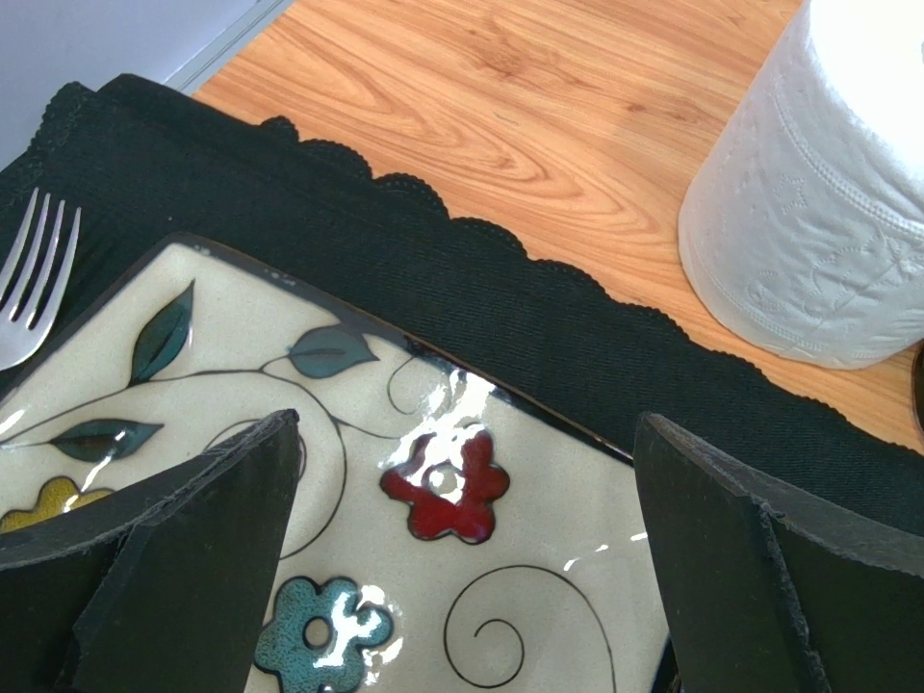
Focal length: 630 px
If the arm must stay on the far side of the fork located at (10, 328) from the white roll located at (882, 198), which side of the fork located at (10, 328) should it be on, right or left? left
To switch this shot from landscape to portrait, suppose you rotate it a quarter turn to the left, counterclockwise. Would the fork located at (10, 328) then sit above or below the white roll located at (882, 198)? below
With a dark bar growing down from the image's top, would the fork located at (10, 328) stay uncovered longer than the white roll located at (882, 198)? yes
